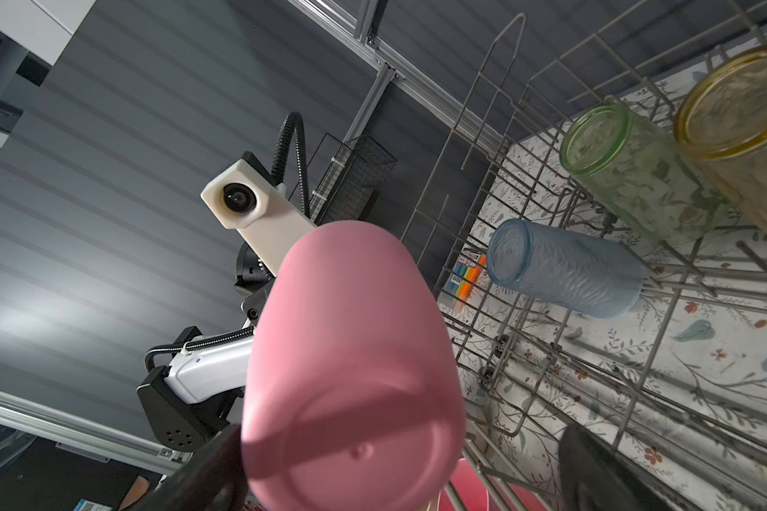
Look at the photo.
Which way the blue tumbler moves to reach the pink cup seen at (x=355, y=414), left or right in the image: left.
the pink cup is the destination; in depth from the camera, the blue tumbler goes closer
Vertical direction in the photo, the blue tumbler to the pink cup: down.
